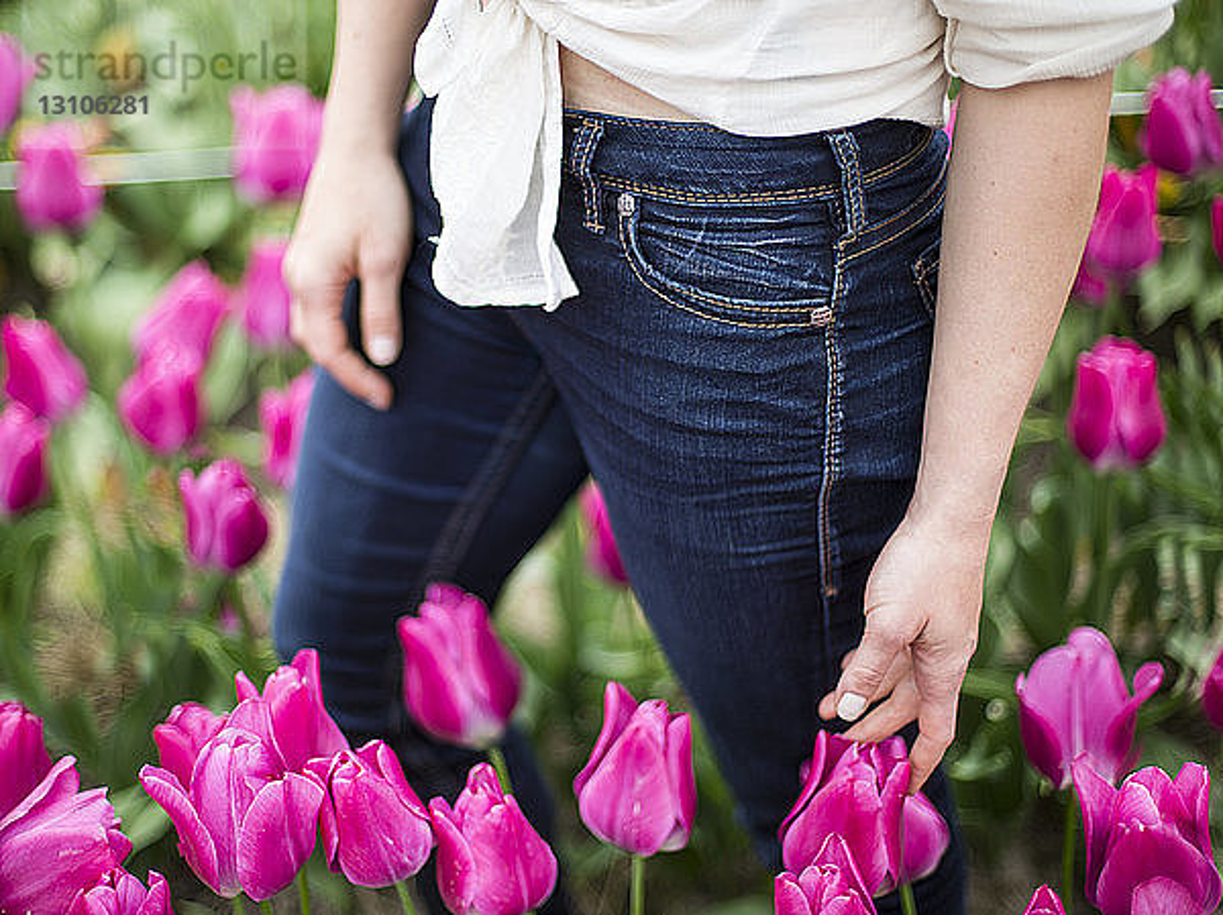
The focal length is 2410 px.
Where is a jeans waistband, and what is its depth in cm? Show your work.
Position in the image: (734, 157)
Opposite edges: (567, 153), (914, 157)
Size in the image = sqrt((914 - 567)^2 + (157 - 153)^2) = 347 px
Physical size ≈ 16.8 cm
Distance = focal length * physical size / size in the image = 2410 * 16.8 / 347 = 116.7 cm
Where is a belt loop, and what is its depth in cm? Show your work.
Position in the image: (586, 174)
Opposite edges: (583, 119), (594, 231)
Size in the image = sqrt((594 - 583)^2 + (231 - 119)^2) = 113 px
Physical size ≈ 5.6 cm
Distance = focal length * physical size / size in the image = 2410 * 5.6 / 113 = 119.4 cm
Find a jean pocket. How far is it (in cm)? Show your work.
Position in the image: (732, 259)
Opposite edges: (620, 237), (830, 278)
Size in the image = sqrt((830 - 620)^2 + (278 - 237)^2) = 214 px
Physical size ≈ 10.5 cm
Distance = focal length * physical size / size in the image = 2410 * 10.5 / 214 = 118.2 cm
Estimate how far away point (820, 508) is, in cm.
122.8
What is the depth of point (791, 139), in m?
1.156
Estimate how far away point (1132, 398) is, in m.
1.639
